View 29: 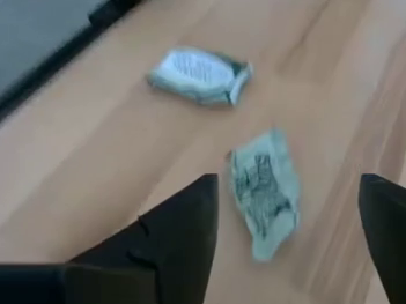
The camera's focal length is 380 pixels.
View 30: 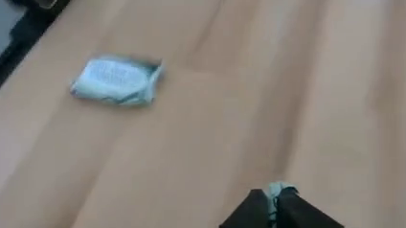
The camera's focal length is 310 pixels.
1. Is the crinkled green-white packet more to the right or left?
left
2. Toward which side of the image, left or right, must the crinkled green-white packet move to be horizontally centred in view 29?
left
